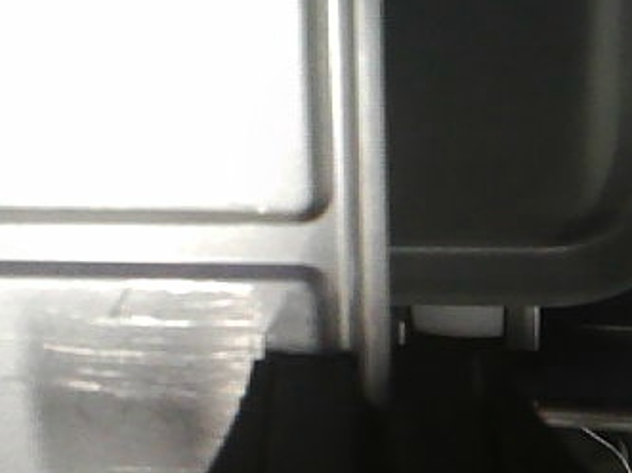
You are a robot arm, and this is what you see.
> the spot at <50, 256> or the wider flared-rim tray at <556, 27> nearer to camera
the spot at <50, 256>
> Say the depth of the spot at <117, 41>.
0.114 metres
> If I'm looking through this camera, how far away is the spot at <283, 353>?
0.114 metres
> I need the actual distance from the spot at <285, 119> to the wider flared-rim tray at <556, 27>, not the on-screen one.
0.127 metres
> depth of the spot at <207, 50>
0.112 metres
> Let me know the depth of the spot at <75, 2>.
0.113 metres
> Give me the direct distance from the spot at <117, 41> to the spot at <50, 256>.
0.030 metres
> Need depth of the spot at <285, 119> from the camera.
0.114 metres
